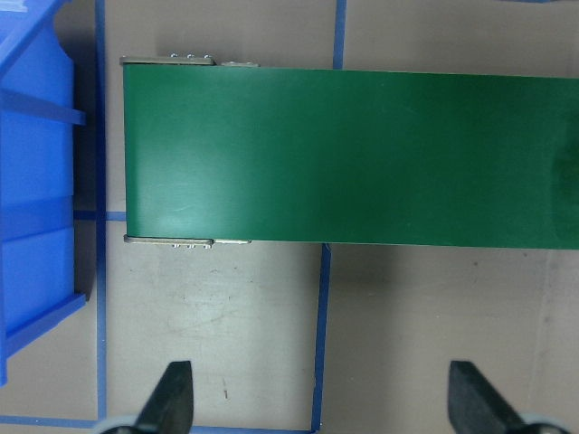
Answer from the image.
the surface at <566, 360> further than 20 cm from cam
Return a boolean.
True
